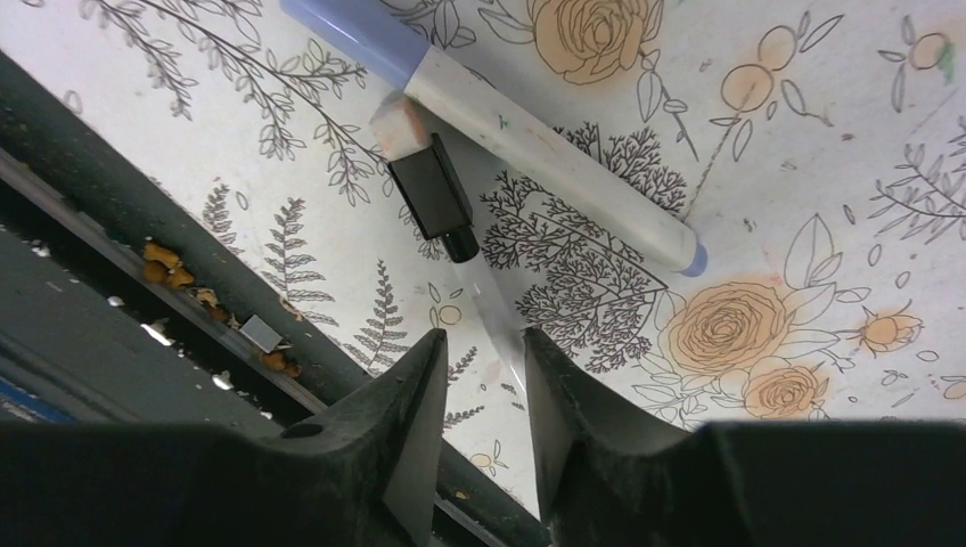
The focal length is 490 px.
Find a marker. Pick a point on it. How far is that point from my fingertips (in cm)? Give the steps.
Where the fingertips would meet: pixel (484, 339), depth ≈ 14.9 cm
Marker: pixel (353, 23), depth ≈ 10.4 cm
Forward = object depth − fingertip depth = 10.4 − 14.9 = -4.5 cm
Right of the fingertips ≈ -2.8 cm
Down from the fingertips ≈ -7.2 cm
Straight-line distance = √(forward² + right² + down²) = √((-4.5)² + (-2.8)² + (-7.2)²) = 8.9 cm
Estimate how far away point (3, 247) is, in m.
0.140
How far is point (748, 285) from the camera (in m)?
0.152
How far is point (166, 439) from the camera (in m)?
0.033
